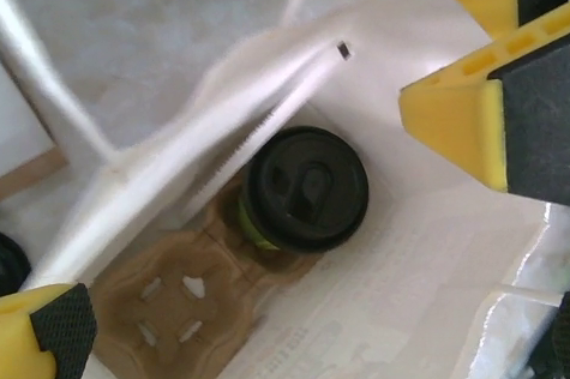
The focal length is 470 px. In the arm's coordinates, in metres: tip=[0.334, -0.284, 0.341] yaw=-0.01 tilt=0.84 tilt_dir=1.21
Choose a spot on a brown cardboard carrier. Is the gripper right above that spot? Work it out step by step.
Brown cardboard carrier: at (174, 317)
Spot straight below the gripper: (180, 299)
Offset right in the image ≈ -0.003 m
Offset up in the image ≈ -0.013 m
Image right, in the arm's axes = (cos(yaw), sin(yaw)) = (cos(-0.01), sin(-0.01)) = (1.000, -0.010)
Image up, in the arm's axes = (-sin(yaw), cos(yaw)) = (0.010, 1.000)
Move = offset right * image right + offset up * image up = -0.003 * (1.000, -0.010) + (-0.013) * (0.010, 1.000) = (-0.003, -0.013) m
Goal = tip + move = (0.334, -0.284) + (-0.003, -0.013) = (0.331, -0.297) m
Distance to move = sqrt((-0.003)^2 + (-0.013)^2) = 0.013 m
Lined up (within 0.02 m)? 0.013 < 0.02, so yes
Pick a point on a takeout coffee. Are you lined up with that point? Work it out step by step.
Takeout coffee: at (306, 187)
Spot straight below the gripper: (180, 299)
Offset right in the image ≈ 0.063 m
Offset up in the image ≈ 0.072 m
Image right, in the arm's axes = (cos(yaw), sin(yaw)) = (cos(-0.01), sin(-0.01)) = (1.000, -0.010)
Image up, in the arm's axes = (-sin(yaw), cos(yaw)) = (0.010, 1.000)
Move = offset right * image right + offset up * image up = 0.063 * (1.000, -0.010) + 0.072 * (0.010, 1.000) = (0.064, 0.071) m
Goal = tip + move = (0.334, -0.284) + (0.064, 0.071) = (0.398, -0.213) m
Distance to move = sqrt(0.064^2 + 0.071^2) = 0.096 m
Lined up (within 0.02 m)? 0.096 >= 0.02, so no
